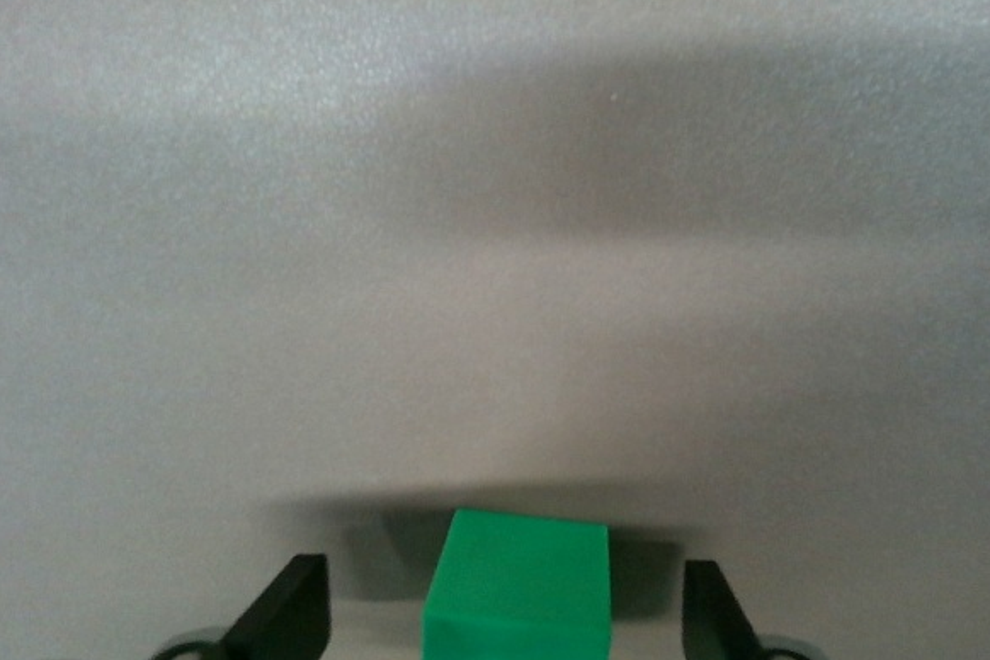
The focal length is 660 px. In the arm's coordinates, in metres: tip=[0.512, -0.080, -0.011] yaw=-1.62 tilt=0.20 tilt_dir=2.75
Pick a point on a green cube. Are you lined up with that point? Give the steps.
Green cube: at (517, 604)
Going straight down, the gripper lands at: (506, 605)
Offset right in the picture ≈ 0.008 m
Offset up in the picture ≈ 0.025 m
Picture right, in the arm's axes = (cos(yaw), sin(yaw)) = (cos(-1.62), sin(-1.62)) = (-0.049, -0.999)
Picture up, in the arm's axes = (-sin(yaw), cos(yaw)) = (0.999, -0.049)
Move = offset right × picture right + offset up × picture up = 0.008 × (-0.049, -0.999) + 0.025 × (0.999, -0.049) = (0.025, -0.009) m
Goal = tip + move = (0.512, -0.080) + (0.025, -0.009) = (0.537, -0.089) m
Distance to move = √(0.025² + (-0.009)²) = 0.027 m
Lined up (within 0.02 m)? 0.027 ≥ 0.02, so no
